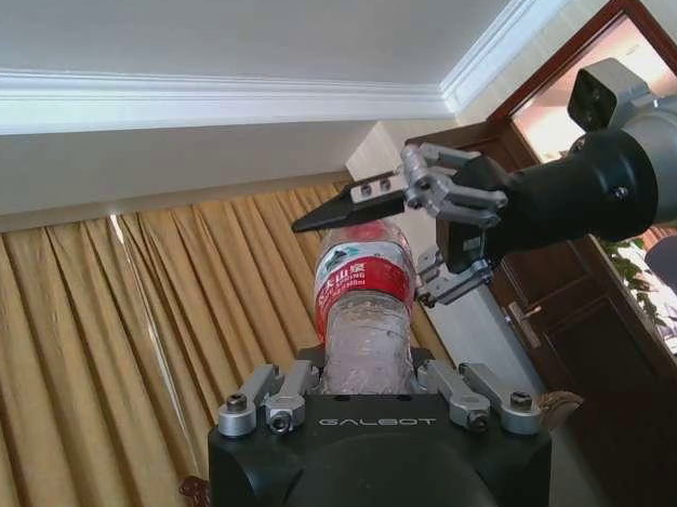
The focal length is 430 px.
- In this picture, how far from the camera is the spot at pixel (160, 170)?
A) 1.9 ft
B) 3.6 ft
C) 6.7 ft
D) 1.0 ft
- C)
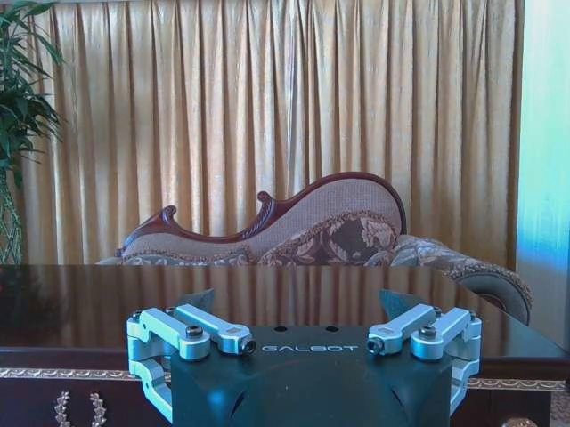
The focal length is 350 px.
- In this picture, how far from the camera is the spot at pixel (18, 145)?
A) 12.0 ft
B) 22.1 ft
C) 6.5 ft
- C)
